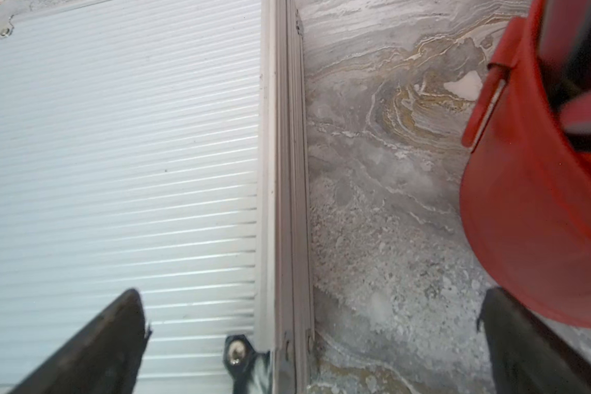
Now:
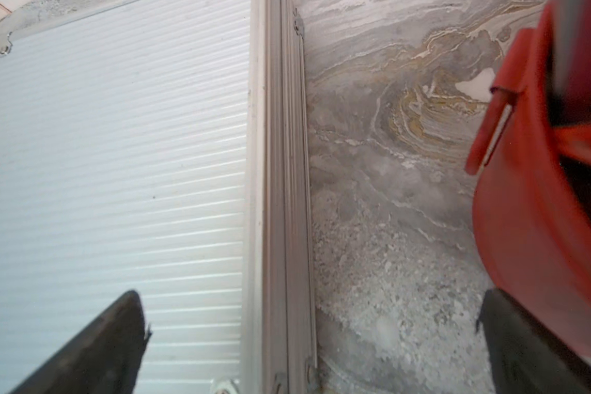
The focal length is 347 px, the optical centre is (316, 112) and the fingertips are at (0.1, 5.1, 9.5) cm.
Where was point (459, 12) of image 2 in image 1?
[447, 21]
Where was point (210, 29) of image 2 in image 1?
[221, 20]
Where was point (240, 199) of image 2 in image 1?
[253, 171]
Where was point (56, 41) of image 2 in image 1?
[62, 25]
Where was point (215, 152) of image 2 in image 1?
[228, 129]
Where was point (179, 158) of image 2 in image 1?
[191, 134]
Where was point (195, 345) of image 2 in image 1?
[208, 304]
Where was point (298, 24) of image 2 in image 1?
[299, 24]
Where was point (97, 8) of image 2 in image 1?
out of view
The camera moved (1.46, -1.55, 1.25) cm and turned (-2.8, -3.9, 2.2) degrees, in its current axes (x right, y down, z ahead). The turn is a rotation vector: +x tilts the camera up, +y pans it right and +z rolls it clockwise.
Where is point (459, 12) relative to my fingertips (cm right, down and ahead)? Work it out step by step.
Match in image 1: (447, 21)
Lens distortion: small
Corrected for the turn = (447, 21) rotated by (2.8, 3.9, -2.2) degrees = (473, -6)
Disparity in y = -6 - 12 = -18 px
Pixels from centre = -6 - 112 = -118 px
Depth = (focal length · move down - pixels from centre · move ahead) / disparity = (347 · (-1.55) - (-118) · 1.25) / (-18) = (-537.85 - (-147.5)) / (-18) = -390.35 / (-18) = 21.7 cm
Right of the camera ≈ 9.0 cm
Down from the camera ≈ -5.8 cm
From the fingertips = (right, down, depth) - fingertips = (9.0, -5.8, 21.7) - (0.1, 5.1, 9.5) = (8.9, -10.9, 12.2) cm
Between the fingers? no
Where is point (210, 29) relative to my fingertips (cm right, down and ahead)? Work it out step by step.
Match in image 1: (221, 20)
Lens distortion: small
Corrected for the turn = (221, 20) rotated by (2.8, 3.9, -2.2) degrees = (241, 7)
Disparity in x = 241 - 210 = 31 px
Pixels from centre = 241 - 316 = -75 px
Depth = (focal length · move right - pixels from centre · move ahead) / disparity = (347 · 1.46 - (-75) · 1.25) / 31 = (506.62 - (-93.75)) / 31 = 600.37 / 31 = 19.4 cm
Right of the camera ≈ -6.0 cm
Down from the camera ≈ -4.3 cm
From the fingertips = (right, down, depth) - fingertips = (-6.0, -4.3, 19.4) - (0.1, 5.1, 9.5) = (-6.1, -9.4, 9.9) cm
Between the fingers? no
